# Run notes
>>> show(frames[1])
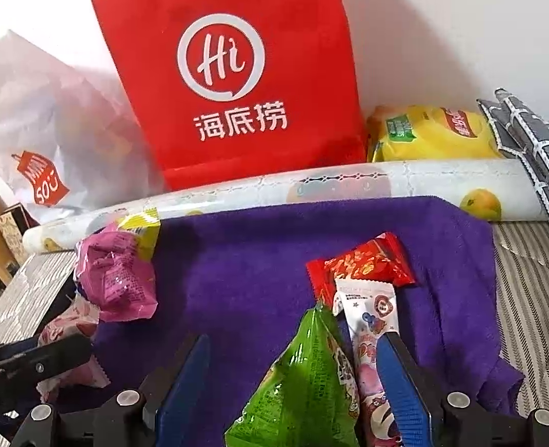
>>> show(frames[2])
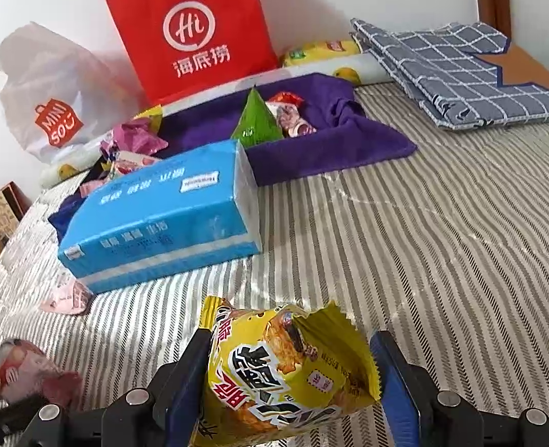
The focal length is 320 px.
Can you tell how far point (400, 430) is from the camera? Somewhere near 0.068 meters.
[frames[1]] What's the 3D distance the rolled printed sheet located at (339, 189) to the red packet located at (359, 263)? About 0.074 meters.
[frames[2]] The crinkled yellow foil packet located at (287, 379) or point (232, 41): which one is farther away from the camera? Point (232, 41) is farther.
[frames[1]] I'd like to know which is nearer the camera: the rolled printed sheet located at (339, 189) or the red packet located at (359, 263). That's the red packet.
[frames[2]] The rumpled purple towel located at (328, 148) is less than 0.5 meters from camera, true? Yes.
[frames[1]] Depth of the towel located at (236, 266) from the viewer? The towel located at (236, 266) sits about 0.252 meters away.
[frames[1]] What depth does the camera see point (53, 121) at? It's about 0.280 meters away.
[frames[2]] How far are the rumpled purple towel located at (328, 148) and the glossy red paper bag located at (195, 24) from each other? Just about 0.330 meters.
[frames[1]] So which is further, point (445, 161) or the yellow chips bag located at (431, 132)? The yellow chips bag located at (431, 132) is more distant.
